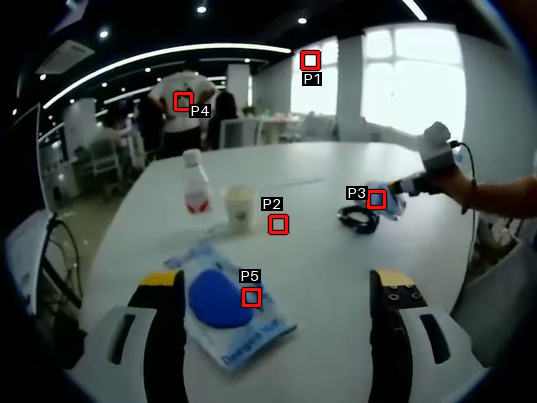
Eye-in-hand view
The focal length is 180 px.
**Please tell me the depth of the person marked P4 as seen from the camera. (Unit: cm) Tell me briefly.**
Maybe 137.2 cm.

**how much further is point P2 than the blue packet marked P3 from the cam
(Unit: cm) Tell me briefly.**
Point P2 sits 12.3 cm further back.

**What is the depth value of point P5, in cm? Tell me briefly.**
Maybe 22.1 cm.

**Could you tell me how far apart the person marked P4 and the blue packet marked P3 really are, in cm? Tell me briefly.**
They're about 178.0 cm apart.

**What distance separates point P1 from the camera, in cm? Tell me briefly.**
Close to 309.5 cm.

